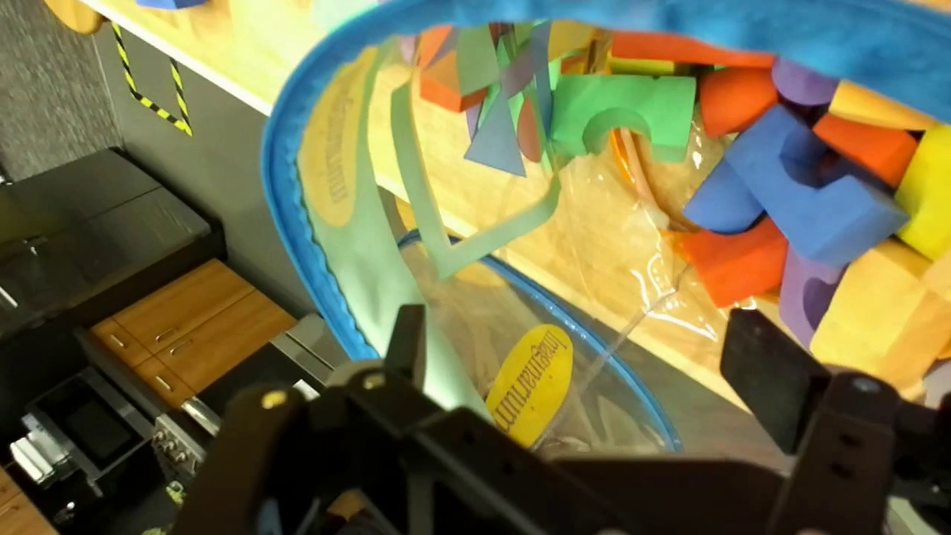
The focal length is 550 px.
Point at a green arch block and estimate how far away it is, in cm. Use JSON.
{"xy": [623, 111], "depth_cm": 30.2}
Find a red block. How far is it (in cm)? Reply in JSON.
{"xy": [735, 260], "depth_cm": 32.9}
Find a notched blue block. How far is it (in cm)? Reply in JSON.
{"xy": [810, 186], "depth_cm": 25.9}
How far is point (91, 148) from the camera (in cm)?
322.9
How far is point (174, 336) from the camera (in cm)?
241.8
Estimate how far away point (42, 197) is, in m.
2.661
